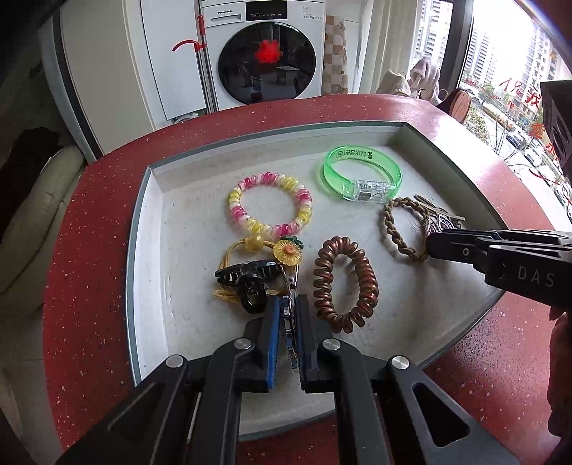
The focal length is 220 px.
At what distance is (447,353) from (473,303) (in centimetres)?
4.8

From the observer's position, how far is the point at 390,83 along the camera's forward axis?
0.620 meters

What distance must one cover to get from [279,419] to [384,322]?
0.084m

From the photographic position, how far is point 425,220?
158mm

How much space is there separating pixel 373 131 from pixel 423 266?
6.26 inches

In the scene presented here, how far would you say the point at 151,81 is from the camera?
64.5 cm

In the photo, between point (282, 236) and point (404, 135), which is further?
point (404, 135)

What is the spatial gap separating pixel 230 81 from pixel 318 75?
0.469 metres

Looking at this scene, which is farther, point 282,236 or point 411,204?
point 411,204

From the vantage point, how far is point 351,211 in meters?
0.168

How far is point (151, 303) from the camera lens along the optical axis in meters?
0.118

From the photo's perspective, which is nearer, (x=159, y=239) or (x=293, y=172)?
(x=159, y=239)

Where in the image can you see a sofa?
(32,215)

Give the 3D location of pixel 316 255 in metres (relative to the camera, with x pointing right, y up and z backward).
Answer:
(0.019, -0.007, -0.147)

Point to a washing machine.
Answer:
(265, 54)

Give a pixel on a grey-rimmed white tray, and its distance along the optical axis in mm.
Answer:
(143,215), 142 mm

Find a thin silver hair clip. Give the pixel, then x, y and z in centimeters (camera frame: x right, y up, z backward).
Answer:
(290, 286), at (0.1, -2.5, -12.9)

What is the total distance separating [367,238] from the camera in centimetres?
15.4

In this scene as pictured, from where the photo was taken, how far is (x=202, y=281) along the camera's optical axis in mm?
138

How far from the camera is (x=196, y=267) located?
0.144 meters

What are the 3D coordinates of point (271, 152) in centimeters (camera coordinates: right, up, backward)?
(-1.6, 8.8, -19.7)

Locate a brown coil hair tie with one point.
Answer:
(345,283)
